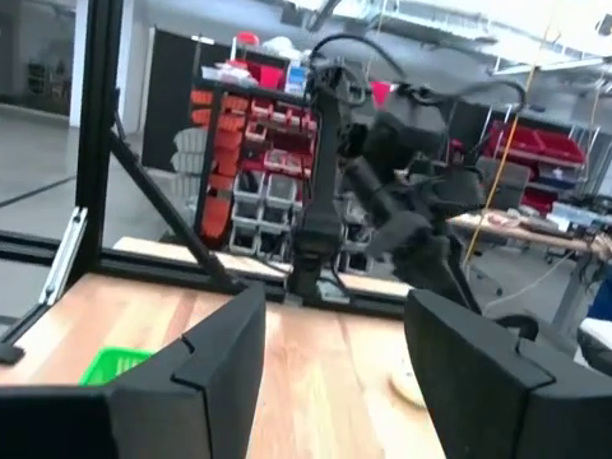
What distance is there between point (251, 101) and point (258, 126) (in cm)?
15.2

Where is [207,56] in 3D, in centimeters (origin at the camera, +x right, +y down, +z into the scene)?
(-105.9, -184.5, 438.7)

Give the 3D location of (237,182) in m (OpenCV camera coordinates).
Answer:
(-0.388, -0.263, 2.337)

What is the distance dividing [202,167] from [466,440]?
271.1 cm

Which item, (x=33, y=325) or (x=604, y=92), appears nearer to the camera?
(x=33, y=325)

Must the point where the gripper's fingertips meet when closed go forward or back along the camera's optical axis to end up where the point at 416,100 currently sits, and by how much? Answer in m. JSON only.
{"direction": "forward", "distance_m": 0.308}

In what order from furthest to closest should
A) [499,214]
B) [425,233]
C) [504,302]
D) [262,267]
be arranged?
1. [504,302]
2. [499,214]
3. [262,267]
4. [425,233]

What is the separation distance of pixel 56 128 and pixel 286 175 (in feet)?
14.44

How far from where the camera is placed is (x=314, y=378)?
0.53 metres

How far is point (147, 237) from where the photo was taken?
2834mm

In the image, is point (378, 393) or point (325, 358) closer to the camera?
point (378, 393)

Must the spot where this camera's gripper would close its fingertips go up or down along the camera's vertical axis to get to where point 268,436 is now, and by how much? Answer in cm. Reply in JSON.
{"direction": "down", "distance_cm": 19.2}

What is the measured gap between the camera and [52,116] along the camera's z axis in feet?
17.09

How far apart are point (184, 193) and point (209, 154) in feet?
1.19

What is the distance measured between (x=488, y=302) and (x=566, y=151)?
2754mm

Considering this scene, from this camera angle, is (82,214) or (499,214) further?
(499,214)

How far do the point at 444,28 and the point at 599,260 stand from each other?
126.59 inches

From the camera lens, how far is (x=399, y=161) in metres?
0.43

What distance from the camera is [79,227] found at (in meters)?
0.61

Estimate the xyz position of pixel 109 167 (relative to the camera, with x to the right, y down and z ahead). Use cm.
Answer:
(-30.0, -9.4, 61.9)

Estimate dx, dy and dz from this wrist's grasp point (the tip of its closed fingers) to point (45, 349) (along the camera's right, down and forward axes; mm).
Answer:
(-309, 120, 355)

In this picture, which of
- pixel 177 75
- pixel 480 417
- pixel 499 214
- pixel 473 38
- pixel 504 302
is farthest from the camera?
pixel 473 38

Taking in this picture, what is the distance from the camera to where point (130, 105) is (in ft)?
16.34

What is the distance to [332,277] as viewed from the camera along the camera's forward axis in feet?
2.50

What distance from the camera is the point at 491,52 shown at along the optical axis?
4.85 metres

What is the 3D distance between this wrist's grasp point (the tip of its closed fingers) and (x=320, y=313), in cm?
60.9

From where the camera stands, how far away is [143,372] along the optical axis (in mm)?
61
